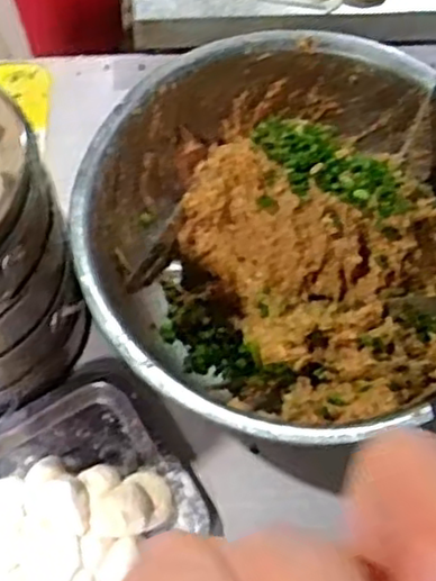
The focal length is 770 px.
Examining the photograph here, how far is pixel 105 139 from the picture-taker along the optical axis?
2.143ft

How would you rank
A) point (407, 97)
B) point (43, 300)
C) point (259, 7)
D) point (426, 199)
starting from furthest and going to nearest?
point (259, 7) → point (407, 97) → point (426, 199) → point (43, 300)

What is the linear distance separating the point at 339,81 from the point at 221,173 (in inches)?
6.23

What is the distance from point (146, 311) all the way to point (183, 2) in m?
0.344

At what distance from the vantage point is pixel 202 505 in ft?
2.063

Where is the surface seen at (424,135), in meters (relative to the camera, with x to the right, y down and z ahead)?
(0.192, -0.145, 0.721)

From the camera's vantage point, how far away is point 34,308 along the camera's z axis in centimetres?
58.0

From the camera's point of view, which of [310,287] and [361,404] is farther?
[310,287]

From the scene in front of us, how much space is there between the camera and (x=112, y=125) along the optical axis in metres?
0.661

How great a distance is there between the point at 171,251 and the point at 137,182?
7.2 cm

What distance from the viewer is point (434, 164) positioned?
0.738 m

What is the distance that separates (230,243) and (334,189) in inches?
4.41

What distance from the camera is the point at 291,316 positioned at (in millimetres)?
660

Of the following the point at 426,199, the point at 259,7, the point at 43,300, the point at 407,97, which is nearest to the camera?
the point at 43,300

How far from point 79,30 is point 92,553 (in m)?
0.899

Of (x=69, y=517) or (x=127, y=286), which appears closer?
(x=69, y=517)

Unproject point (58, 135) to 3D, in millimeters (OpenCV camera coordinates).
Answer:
(-168, -163, 808)

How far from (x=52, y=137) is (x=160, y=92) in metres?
0.172

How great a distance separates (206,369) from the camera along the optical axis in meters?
0.683

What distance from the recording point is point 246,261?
0.696m

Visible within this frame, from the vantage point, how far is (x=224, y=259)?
707mm

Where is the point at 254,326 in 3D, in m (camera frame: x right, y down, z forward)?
(0.031, 0.031, 0.669)
